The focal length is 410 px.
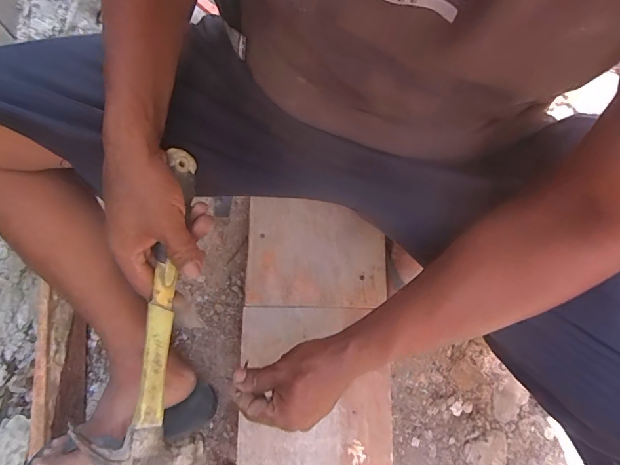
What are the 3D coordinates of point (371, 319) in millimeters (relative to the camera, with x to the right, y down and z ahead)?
(55, 78, 365)

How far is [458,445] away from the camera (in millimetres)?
591

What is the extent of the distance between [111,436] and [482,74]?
56.6cm

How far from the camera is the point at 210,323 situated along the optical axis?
63.1cm

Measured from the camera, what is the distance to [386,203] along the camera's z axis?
15.35 inches

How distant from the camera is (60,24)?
762 millimetres

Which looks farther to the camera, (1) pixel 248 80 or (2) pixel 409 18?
(1) pixel 248 80

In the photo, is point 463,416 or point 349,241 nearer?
point 349,241

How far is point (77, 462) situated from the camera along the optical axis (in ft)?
1.574

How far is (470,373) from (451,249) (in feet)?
1.262

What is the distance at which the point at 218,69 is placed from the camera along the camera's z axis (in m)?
0.392

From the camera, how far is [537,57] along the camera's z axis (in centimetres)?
20.2

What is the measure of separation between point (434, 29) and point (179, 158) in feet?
0.762

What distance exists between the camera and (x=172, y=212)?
32.7cm

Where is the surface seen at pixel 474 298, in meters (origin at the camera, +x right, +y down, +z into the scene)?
(0.121, 0.049, 0.303)

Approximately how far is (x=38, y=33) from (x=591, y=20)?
879 mm

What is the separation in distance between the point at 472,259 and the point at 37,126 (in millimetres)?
435

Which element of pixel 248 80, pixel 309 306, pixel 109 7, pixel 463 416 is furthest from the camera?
pixel 463 416

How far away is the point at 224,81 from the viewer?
39.4 centimetres

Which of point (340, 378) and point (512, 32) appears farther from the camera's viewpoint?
point (340, 378)

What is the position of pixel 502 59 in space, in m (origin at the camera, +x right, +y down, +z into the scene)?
(0.097, -0.087, 0.211)

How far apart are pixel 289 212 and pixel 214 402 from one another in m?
0.298

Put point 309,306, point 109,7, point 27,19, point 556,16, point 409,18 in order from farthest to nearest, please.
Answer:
point 27,19
point 309,306
point 109,7
point 409,18
point 556,16
